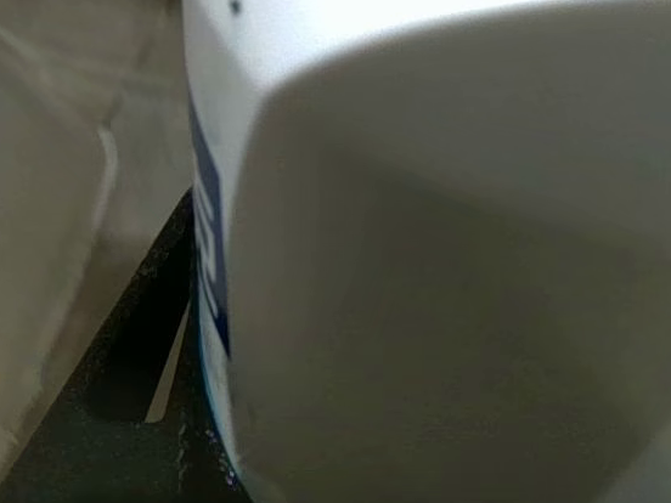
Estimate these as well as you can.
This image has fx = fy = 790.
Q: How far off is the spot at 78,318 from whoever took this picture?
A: around 342 mm
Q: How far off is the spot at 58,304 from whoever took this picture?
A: around 332 mm
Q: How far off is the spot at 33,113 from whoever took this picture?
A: around 309 mm
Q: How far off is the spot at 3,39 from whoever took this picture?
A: around 405 mm
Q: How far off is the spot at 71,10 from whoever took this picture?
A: around 411 mm
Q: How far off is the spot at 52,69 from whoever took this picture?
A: around 395 mm
